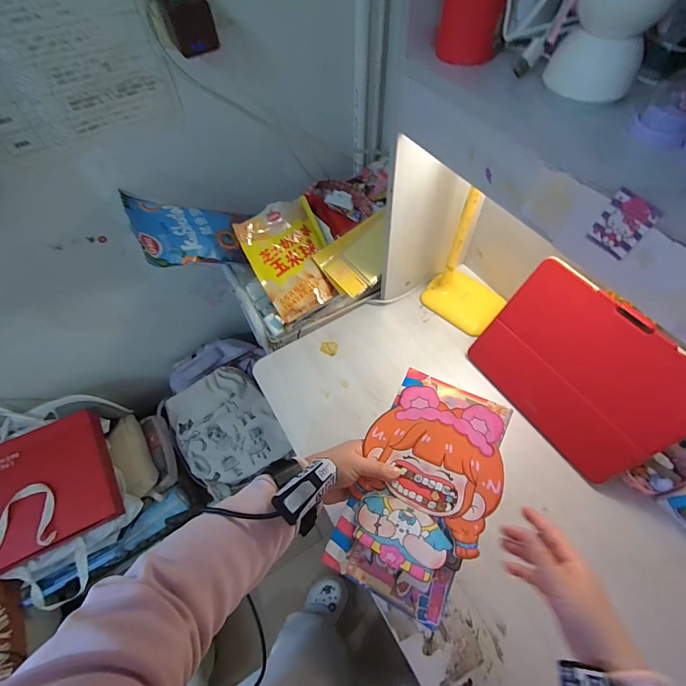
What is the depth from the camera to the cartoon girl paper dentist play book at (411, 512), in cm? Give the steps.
Edge pixels: (464, 391), (378, 597)
True size across the view ≈ 26.7 cm
Apparent size = √((464 − 378)² + (597 − 391)²) = 223 px
Focal length ≈ 360 px
Distance from the camera = focal length × true size ÷ apparent size = 360 × 26.7 ÷ 223 = 43.1 cm
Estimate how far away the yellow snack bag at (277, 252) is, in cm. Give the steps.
Edge pixels: (265, 207), (318, 308)
True size across the view ≈ 22.4 cm
Apparent size = √((318 − 265)² + (308 − 207)²) = 114 px
Distance from the camera = focal length × true size ÷ apparent size = 360 × 22.4 ÷ 114 = 70.7 cm
